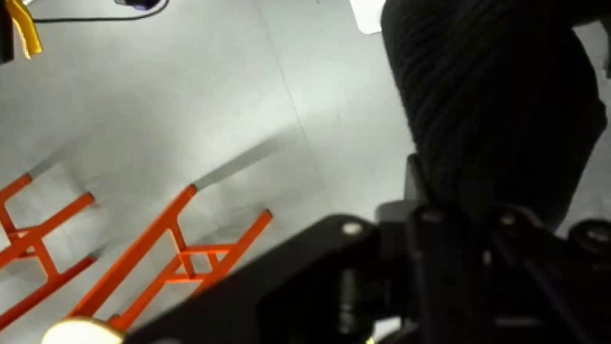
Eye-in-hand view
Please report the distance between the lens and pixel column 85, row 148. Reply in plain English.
The distance from the camera to pixel column 85, row 148 is 7 feet.
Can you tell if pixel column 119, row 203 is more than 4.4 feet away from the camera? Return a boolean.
True
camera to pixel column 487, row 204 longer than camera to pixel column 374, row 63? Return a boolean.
False
